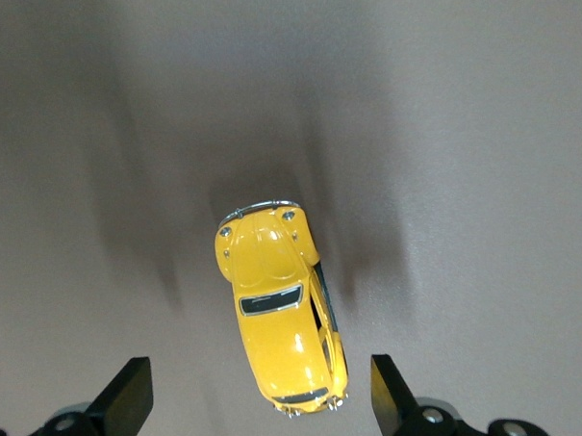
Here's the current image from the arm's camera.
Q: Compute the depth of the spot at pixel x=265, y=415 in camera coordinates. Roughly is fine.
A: approx. 20cm
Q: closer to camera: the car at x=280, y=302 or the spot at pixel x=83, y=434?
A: the spot at pixel x=83, y=434
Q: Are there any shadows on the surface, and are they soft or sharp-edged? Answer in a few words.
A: Yes, soft shadows
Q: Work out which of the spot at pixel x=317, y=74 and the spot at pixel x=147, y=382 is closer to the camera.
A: the spot at pixel x=147, y=382
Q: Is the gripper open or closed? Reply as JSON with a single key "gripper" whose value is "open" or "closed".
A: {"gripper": "open"}
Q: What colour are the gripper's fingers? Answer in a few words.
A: Black
